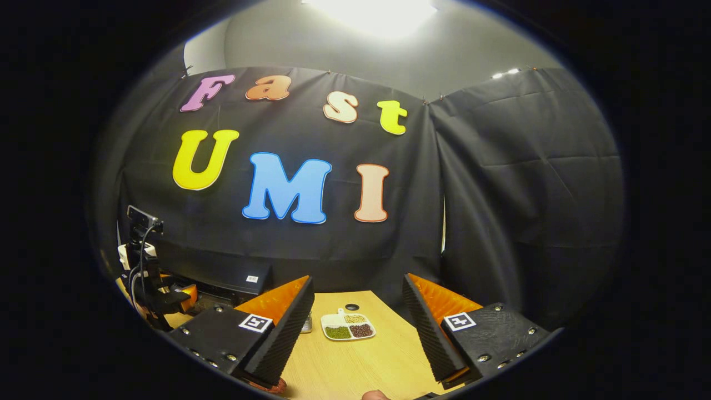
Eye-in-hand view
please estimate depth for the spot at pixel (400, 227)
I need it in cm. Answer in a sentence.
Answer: The spot at pixel (400, 227) is at a depth of 81.2 cm.
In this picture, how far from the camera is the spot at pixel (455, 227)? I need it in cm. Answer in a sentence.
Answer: The spot at pixel (455, 227) has a depth from the camera of 78.4 cm.
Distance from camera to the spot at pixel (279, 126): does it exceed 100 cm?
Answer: No.
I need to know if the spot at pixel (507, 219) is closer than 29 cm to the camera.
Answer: No.
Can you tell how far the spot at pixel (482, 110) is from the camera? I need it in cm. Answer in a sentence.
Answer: From the viewpoint of this photo, the spot at pixel (482, 110) is 65.2 cm away.
